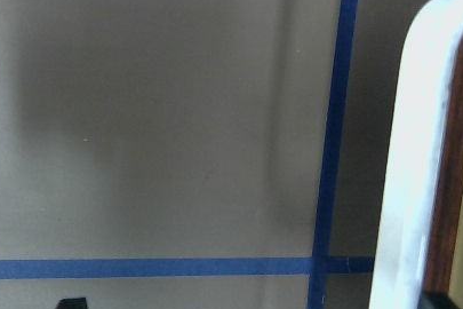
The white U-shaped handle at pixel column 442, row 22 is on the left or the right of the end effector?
right
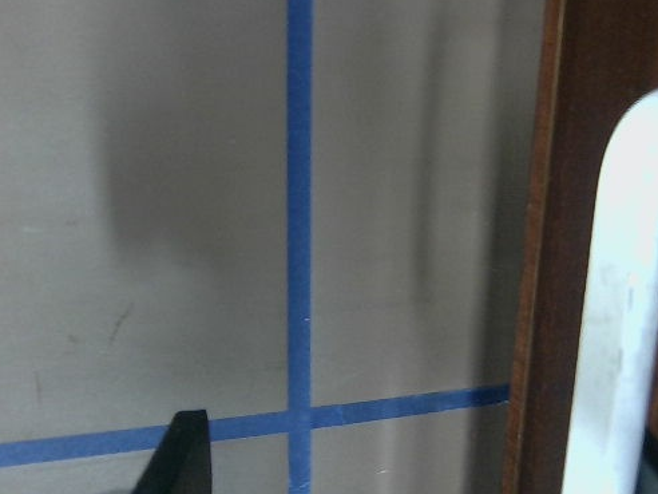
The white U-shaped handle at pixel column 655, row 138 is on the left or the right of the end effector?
right
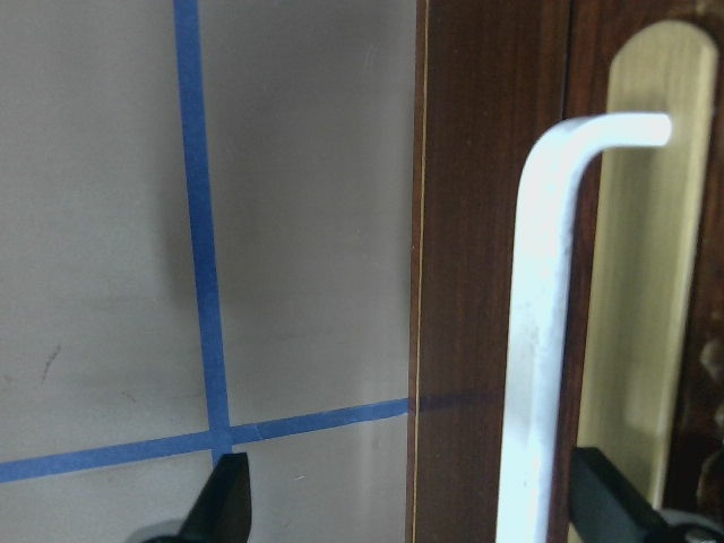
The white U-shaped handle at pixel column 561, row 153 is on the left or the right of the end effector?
right
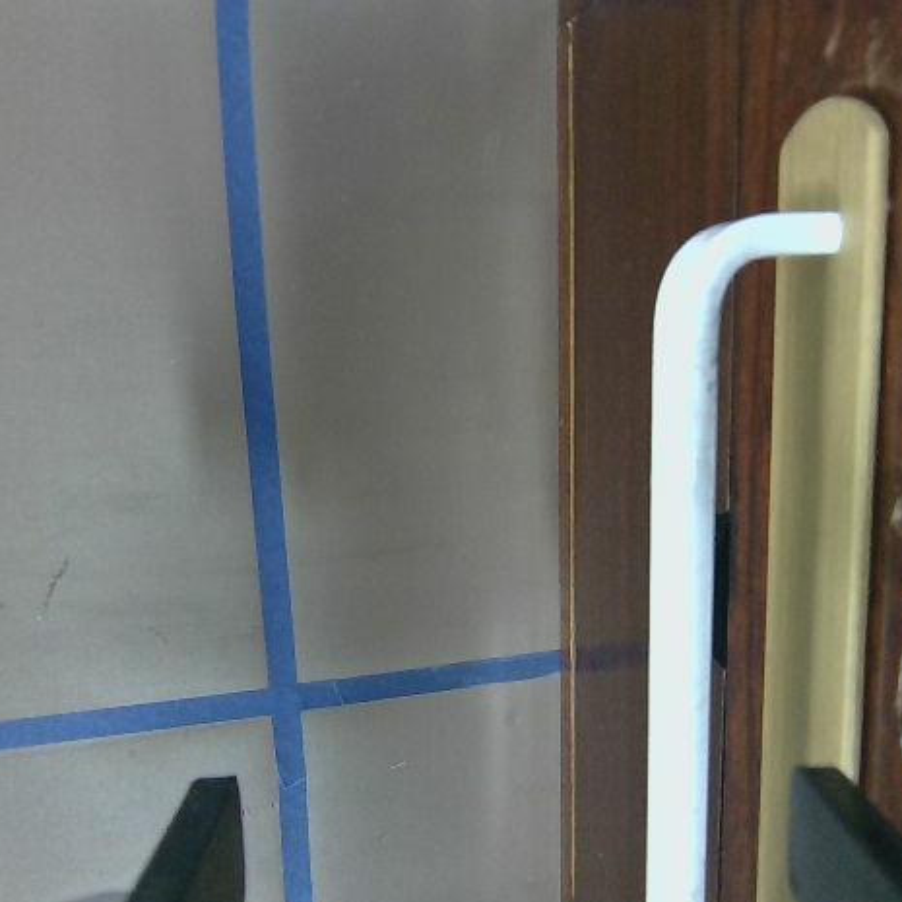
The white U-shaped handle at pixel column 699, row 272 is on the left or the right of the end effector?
right
